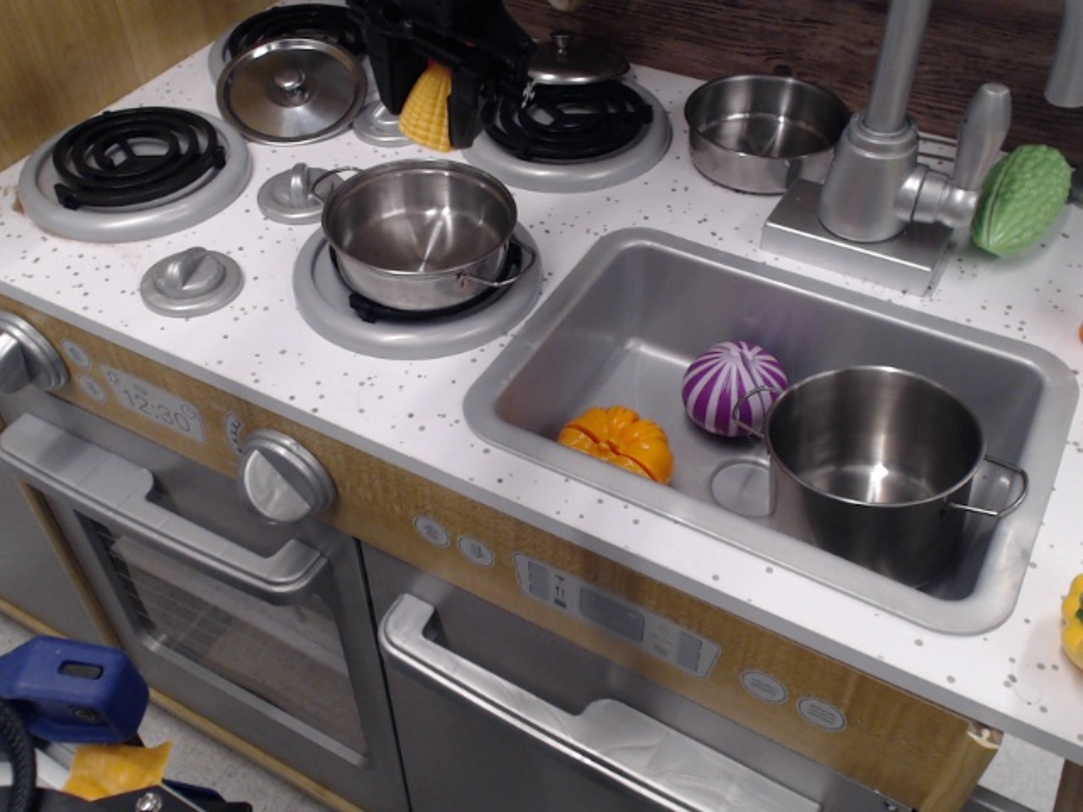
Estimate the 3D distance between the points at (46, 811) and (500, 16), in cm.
36.1
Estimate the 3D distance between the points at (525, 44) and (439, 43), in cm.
4.7
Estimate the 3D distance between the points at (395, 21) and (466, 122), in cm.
5.7
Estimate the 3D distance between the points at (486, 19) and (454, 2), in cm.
2.0
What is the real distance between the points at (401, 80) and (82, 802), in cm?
36.4
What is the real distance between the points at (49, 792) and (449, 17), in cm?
33.9
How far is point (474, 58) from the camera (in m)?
0.467
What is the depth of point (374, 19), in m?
0.478
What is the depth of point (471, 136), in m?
0.498
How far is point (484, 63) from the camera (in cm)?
46.6
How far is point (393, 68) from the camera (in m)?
0.497
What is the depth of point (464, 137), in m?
0.500
